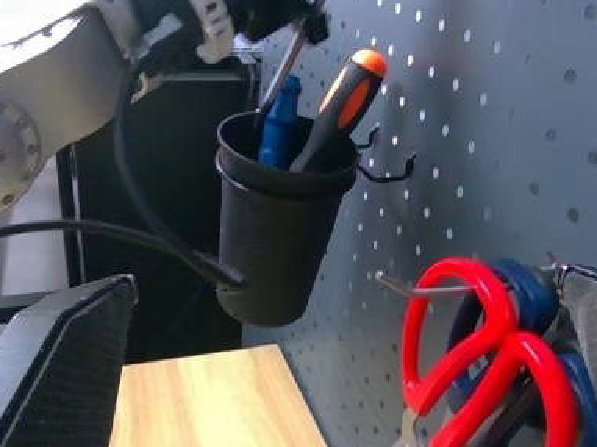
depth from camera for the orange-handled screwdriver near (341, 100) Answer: ~34.6cm
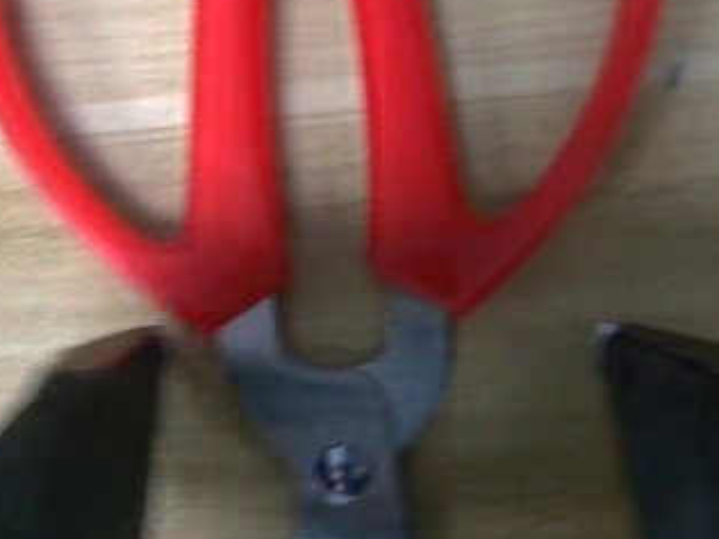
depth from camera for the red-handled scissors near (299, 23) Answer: ~11.4cm
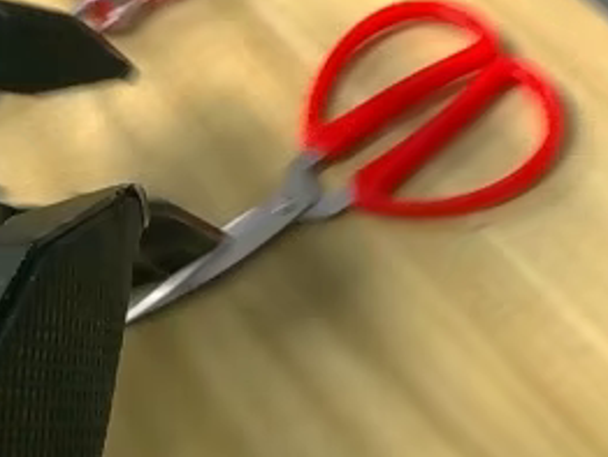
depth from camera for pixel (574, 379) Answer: ~27.3cm
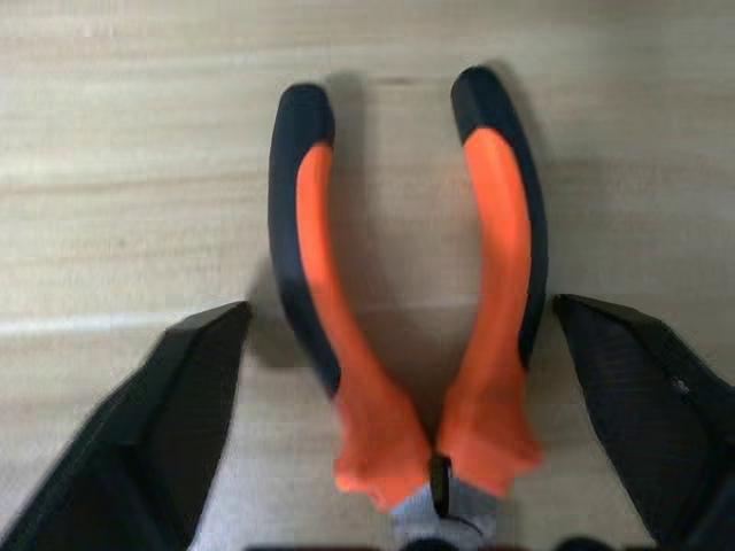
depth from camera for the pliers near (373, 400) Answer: ~8.8cm
